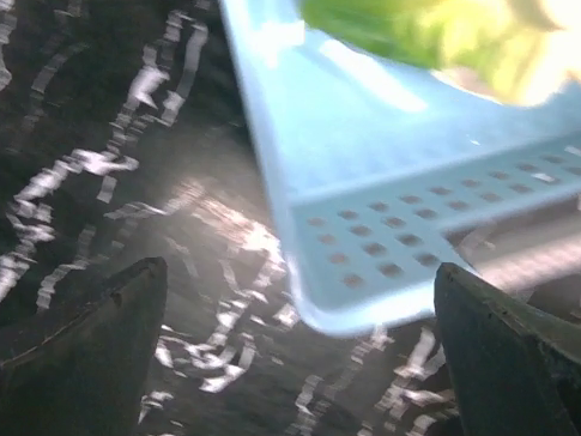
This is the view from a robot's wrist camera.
does the blue basket at (401, 162) fall within 8 cm of gripper tips
Return a boolean.
Answer: false
